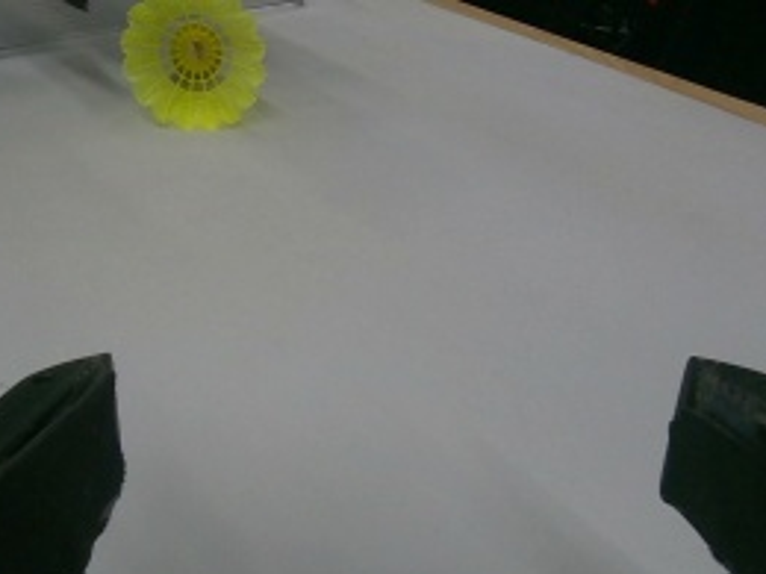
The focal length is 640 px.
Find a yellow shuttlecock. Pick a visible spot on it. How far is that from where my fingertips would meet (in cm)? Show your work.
Where the fingertips would meet: at (376, 390), depth ≈ 11.2 cm
Yellow shuttlecock: at (195, 48), depth ≈ 28.9 cm
Forward = object depth - fingertip depth = 28.9 - 11.2 = 17.7 cm
Right of the fingertips ≈ -6.8 cm
Down from the fingertips ≈ -14.5 cm
Distance = √(forward² + right² + down²) = √(17.7² + (-6.8)² + (-14.5)²) = 23.9 cm
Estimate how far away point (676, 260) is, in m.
0.254
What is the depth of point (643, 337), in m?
0.218
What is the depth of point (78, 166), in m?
0.272
